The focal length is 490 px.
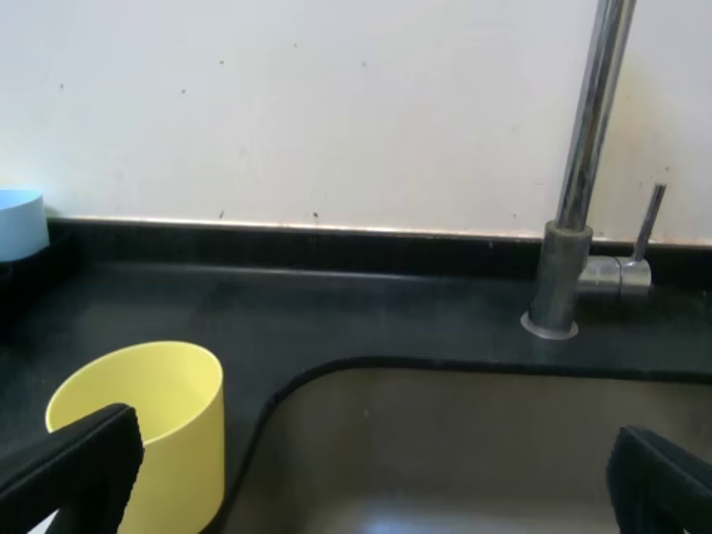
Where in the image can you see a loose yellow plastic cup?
(146, 423)

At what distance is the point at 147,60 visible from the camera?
47.2 centimetres

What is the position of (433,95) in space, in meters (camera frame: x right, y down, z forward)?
(0.073, -0.160, 0.453)

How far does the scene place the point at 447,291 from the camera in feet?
1.592

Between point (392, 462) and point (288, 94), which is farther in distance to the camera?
point (288, 94)

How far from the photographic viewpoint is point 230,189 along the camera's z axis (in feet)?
1.689

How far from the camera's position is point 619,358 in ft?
1.259

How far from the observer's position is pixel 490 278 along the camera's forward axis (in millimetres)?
500

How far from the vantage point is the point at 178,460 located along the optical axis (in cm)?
21.9

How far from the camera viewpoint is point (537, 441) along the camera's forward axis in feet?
1.300

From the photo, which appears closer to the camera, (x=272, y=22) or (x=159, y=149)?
(x=272, y=22)

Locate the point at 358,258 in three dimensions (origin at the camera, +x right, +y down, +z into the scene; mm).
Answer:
(3, -9, 512)

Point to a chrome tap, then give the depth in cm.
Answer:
(585, 163), 36.3 cm

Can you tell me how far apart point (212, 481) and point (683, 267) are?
47.3cm

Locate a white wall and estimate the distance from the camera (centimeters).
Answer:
(273, 103), 47.4 centimeters

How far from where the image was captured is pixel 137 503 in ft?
0.704

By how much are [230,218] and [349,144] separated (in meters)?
0.153

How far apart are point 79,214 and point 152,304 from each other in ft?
0.541

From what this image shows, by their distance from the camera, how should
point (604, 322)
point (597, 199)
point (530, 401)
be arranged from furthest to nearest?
point (597, 199), point (604, 322), point (530, 401)

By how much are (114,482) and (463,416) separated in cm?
34.2
